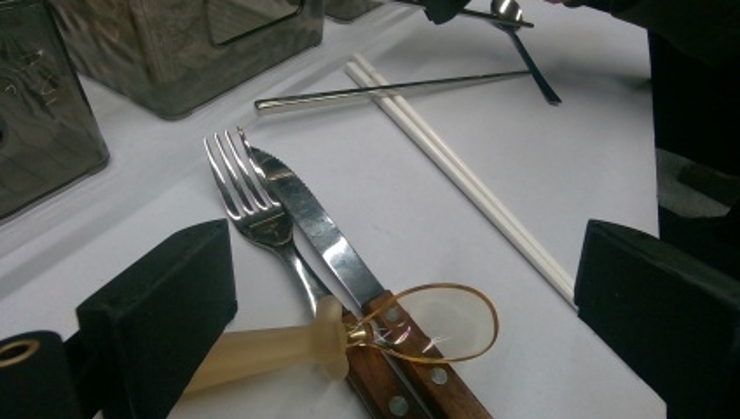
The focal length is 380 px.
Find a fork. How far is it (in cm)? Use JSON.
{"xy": [255, 212], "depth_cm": 17.1}
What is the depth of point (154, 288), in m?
0.060
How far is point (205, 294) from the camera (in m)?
0.075
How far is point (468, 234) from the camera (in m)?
0.188
